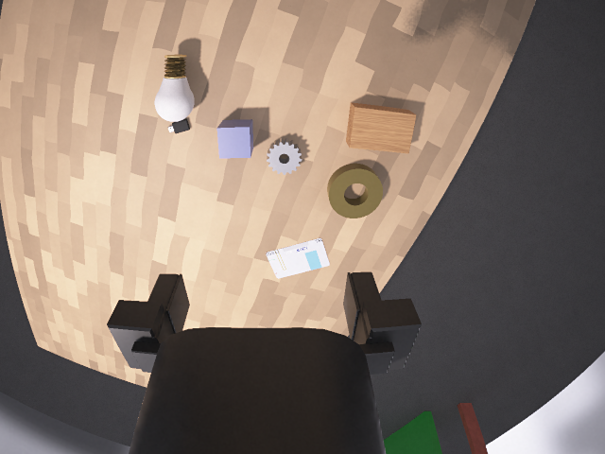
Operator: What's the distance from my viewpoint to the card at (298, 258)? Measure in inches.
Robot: The card at (298, 258) has a depth from the camera of 19 in.
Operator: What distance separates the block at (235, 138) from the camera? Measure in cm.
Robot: The distance from the camera to the block at (235, 138) is 35 cm.
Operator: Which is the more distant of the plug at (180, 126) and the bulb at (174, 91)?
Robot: Of the plug at (180, 126) and the bulb at (174, 91), the one sitting further away is the plug.
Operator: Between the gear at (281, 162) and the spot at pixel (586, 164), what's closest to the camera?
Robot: The gear at (281, 162) and the spot at pixel (586, 164) differ in depth, and the closer of them is the gear at (281, 162).
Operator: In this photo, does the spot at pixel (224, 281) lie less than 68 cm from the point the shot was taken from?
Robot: yes
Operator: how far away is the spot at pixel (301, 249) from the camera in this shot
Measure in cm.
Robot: The spot at pixel (301, 249) lies at roughly 48 cm from the camera.
